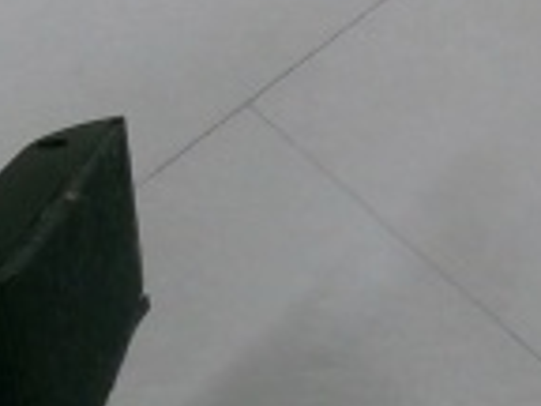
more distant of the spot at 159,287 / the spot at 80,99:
The spot at 80,99
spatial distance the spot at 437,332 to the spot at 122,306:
57 millimeters
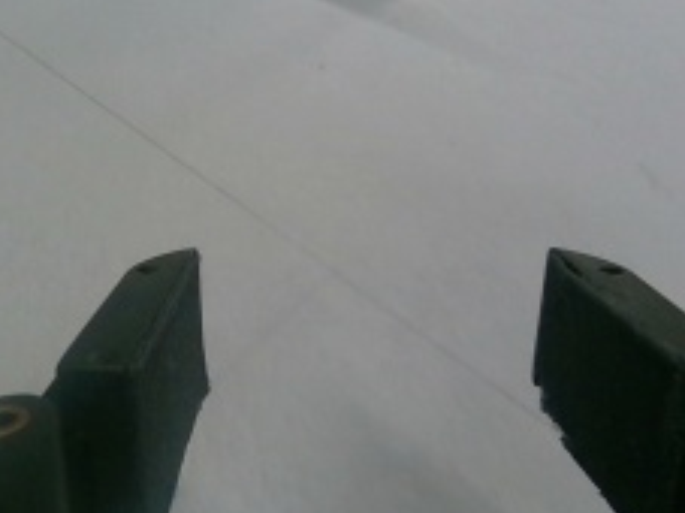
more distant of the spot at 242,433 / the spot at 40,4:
The spot at 40,4
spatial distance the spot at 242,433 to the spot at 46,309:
68 millimeters
